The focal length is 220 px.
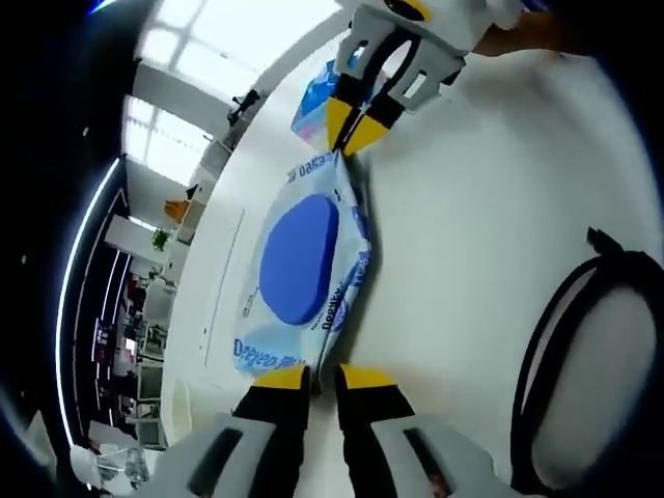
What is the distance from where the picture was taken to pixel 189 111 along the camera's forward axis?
2142 millimetres

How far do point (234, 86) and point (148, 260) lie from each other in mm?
4254

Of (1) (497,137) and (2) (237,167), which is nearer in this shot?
(1) (497,137)

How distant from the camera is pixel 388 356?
0.116 metres

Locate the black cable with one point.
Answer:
(581, 363)

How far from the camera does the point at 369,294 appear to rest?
0.140 meters

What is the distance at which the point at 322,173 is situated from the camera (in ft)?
0.619

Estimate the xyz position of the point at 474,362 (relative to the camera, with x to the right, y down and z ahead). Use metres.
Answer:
(0.071, 0.048, 0.082)

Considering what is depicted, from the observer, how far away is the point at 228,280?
32.4cm

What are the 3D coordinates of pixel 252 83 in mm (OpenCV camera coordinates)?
(-930, -2199, 1892)

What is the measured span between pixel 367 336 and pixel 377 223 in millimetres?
79

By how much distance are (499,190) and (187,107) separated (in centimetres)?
365.1

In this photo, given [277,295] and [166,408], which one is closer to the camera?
[277,295]

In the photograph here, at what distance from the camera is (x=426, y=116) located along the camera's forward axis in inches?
5.93

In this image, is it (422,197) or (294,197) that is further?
(294,197)

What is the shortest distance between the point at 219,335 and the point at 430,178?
0.326 metres

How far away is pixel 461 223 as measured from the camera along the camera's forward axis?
0.361ft

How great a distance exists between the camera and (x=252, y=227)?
322 millimetres
